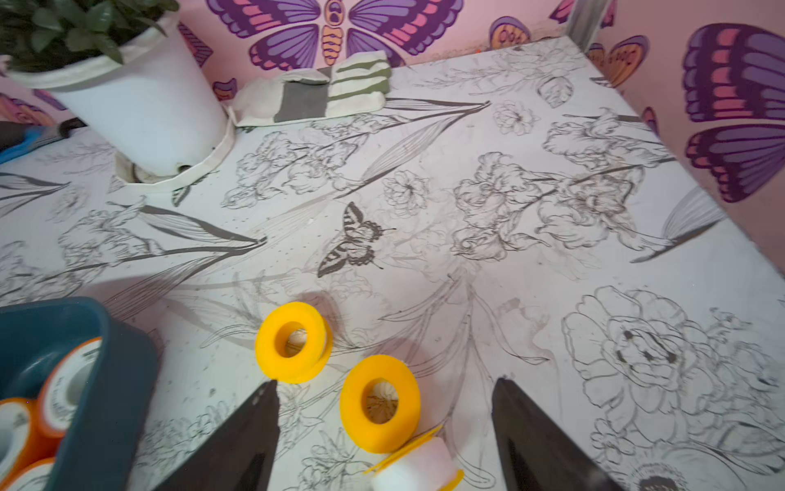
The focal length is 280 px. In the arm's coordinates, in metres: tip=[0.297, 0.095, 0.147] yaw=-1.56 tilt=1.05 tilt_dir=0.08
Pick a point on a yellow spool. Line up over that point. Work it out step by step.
Yellow spool: at (379, 403)
Spot straight below the gripper: (407, 416)
Gap right in the picture ≈ -0.023 m
Gap up in the picture ≈ 0.009 m
Picture right, in the arm's axes = (cos(yaw), sin(yaw)) = (cos(-1.56), sin(-1.56)) = (0.011, -1.000)
Picture up, in the arm's axes = (-sin(yaw), cos(yaw)) = (1.000, 0.011)
Move = gap right * picture right + gap up * picture up = -0.023 * (0.011, -1.000) + 0.009 * (1.000, 0.011) = (0.009, 0.023) m
Goal = tip + move = (0.297, 0.095) + (0.009, 0.023) = (0.306, 0.118) m
Length of the move = sqrt(0.009^2 + 0.023^2) = 0.025 m
Lined up already (within 0.02 m)? 0.025 >= 0.02, so no
